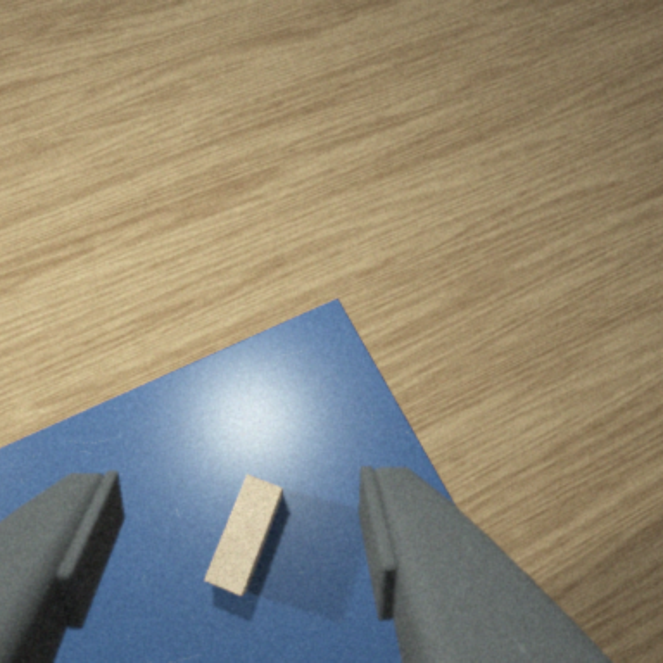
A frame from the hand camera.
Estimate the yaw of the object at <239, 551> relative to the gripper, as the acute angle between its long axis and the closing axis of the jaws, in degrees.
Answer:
68
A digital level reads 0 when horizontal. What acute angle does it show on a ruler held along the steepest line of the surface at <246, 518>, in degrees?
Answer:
0
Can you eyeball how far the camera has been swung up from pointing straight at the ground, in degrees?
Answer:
22
